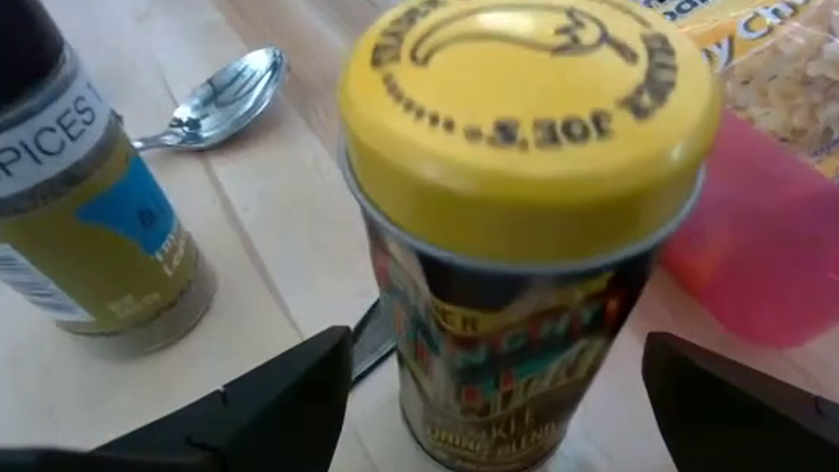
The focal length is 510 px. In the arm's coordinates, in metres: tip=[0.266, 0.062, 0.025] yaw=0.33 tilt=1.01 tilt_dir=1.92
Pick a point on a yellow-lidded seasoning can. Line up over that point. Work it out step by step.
Yellow-lidded seasoning can: at (522, 216)
Spot straight below the gripper: (503, 351)
Offset right in the image ~ -0.002 m
Offset up in the image ~ -0.017 m (measured parallel to the ground, though from here the point appears above the landing spot)
Image right, in the arm's axes = (cos(yaw), sin(yaw)) = (cos(0.33), sin(0.33)) = (0.946, 0.324)
Image up, in the arm's axes = (-sin(yaw), cos(yaw)) = (-0.324, 0.946)
Move = offset right * image right + offset up * image up = -0.002 * (0.946, 0.324) + (-0.017) * (-0.324, 0.946) = (0.004, -0.017) m
Goal = tip + move = (0.266, 0.062) + (0.004, -0.017) = (0.270, 0.045) m
Length of the move = sqrt(0.004**2 + (-0.017)**2) = 0.017 m
Already lined up (within 0.02 m)? 0.017 < 0.02, so yes
